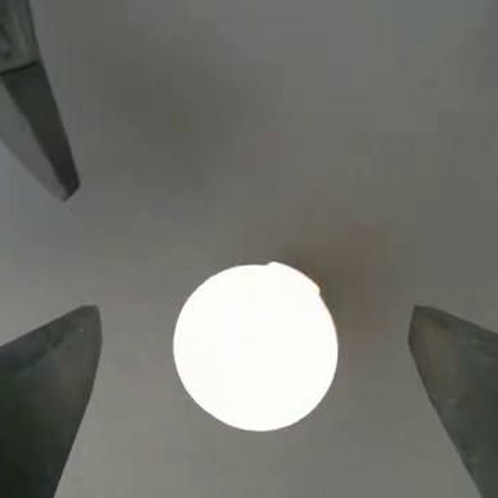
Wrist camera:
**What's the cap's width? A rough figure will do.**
approx. 47mm

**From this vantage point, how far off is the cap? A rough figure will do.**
approx. 124mm

